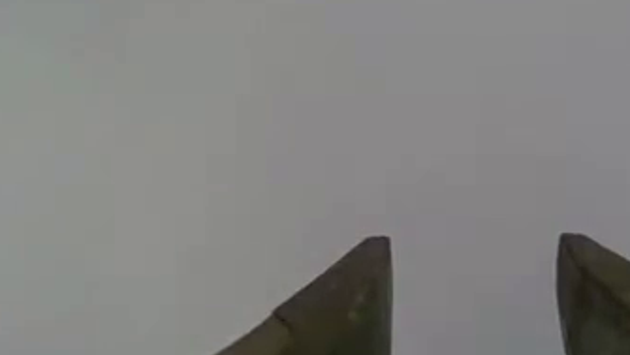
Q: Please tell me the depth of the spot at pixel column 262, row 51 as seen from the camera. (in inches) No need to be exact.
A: The depth is 9 inches.
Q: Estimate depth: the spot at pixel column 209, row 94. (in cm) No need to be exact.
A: 24 centimetres.
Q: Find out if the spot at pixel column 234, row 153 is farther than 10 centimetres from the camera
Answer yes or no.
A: yes
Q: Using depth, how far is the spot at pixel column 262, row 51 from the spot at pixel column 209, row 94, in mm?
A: ~26 millimetres
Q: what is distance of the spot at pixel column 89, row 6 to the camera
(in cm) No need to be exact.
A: Maybe 28 centimetres.
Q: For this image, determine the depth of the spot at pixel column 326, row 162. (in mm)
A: I'd estimate 214 millimetres.
